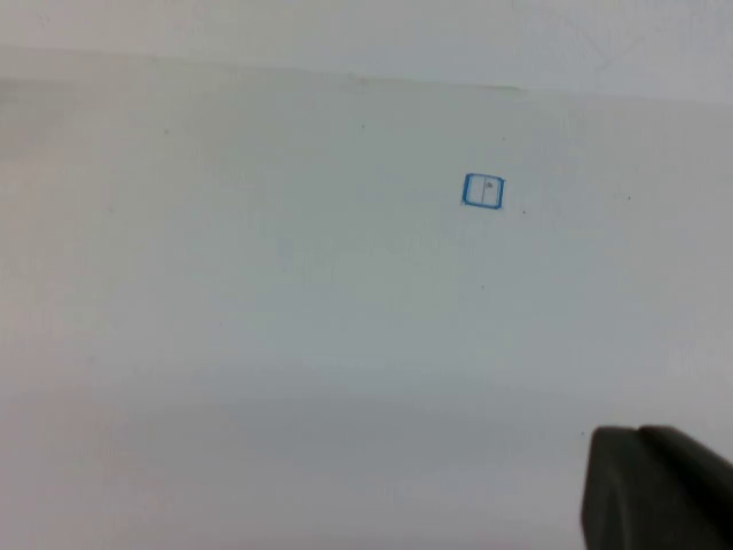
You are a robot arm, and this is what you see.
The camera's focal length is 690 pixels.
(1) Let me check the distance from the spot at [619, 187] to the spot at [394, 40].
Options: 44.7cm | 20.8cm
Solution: 20.8cm
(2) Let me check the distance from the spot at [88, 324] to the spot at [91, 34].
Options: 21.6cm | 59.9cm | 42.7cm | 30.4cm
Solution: 30.4cm
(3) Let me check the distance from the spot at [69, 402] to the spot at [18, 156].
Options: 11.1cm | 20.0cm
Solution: 20.0cm
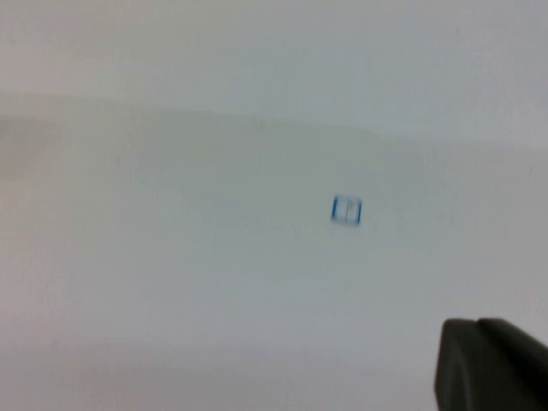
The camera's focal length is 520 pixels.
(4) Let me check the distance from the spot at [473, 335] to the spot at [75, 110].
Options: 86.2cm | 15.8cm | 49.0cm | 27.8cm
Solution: 49.0cm
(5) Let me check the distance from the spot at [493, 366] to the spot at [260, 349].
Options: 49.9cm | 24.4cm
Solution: 24.4cm
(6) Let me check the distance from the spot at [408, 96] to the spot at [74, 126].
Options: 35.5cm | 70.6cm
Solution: 35.5cm
